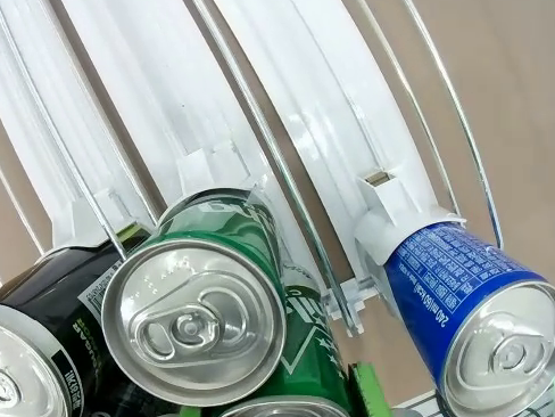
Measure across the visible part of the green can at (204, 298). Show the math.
Physical size ≈ 4.9 cm
Opposite edges: (103, 306), (283, 292)
Apparent size = √((283 − 103)² + (306 − 292)²) = 181 px
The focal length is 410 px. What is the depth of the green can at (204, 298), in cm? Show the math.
Distance = focal length × physical size ÷ apparent size = 410 × 4.9 ÷ 181 = 11.1 cm
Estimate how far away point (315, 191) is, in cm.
22.8
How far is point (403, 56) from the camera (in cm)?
20.4
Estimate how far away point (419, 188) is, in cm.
21.8
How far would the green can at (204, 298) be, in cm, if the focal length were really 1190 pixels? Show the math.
Distance = focal length × physical size ÷ apparent size = 1190 × 4.9 ÷ 181 = 32.2 cm
